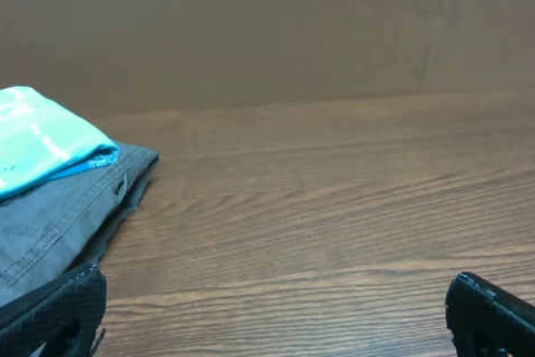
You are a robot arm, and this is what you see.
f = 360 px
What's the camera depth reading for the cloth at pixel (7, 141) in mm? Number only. 325
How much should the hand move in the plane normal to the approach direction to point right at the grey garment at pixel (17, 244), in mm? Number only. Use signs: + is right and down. -185, 94
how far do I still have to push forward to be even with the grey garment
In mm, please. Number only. 129
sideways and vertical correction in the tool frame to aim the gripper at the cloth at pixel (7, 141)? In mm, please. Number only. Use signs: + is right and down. -247, 58
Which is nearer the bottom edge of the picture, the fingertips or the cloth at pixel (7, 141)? the fingertips
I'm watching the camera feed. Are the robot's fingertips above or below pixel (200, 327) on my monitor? above
